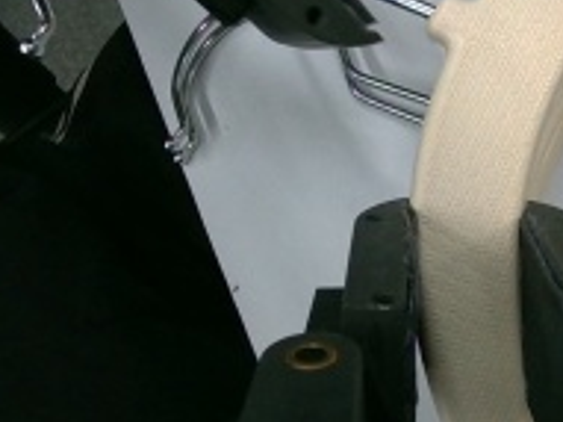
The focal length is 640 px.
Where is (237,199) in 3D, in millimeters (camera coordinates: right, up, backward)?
(-10, 3, -164)

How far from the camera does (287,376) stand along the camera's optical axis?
0.063 meters

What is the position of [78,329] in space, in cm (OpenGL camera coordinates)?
(-6.8, -4.1, -23.9)

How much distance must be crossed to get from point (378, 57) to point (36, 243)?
16.0 centimetres

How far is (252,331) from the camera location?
0.153 m

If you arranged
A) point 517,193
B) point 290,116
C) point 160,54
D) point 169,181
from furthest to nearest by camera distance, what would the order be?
point 169,181
point 160,54
point 290,116
point 517,193

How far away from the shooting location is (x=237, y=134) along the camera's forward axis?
0.557 feet

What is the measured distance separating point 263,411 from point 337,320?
0.019 meters

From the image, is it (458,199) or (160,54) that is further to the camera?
(160,54)

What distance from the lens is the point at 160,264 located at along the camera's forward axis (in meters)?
0.261

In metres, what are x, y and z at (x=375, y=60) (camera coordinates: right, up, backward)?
(0.024, 0.037, -0.159)

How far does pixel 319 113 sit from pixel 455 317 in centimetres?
8.8

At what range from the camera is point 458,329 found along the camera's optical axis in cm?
8.3

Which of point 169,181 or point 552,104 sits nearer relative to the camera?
point 552,104

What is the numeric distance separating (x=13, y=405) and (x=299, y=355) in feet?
0.597

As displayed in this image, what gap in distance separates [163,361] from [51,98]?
0.305 metres

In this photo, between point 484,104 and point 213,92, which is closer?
point 484,104

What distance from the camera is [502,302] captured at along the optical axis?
81 millimetres

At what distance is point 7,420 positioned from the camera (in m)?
0.218

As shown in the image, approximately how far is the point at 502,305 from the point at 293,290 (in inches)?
2.93

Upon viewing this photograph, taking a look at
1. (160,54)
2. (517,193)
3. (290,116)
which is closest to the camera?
(517,193)

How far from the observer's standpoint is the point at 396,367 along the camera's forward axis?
68 mm

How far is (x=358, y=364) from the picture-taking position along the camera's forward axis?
6.4cm
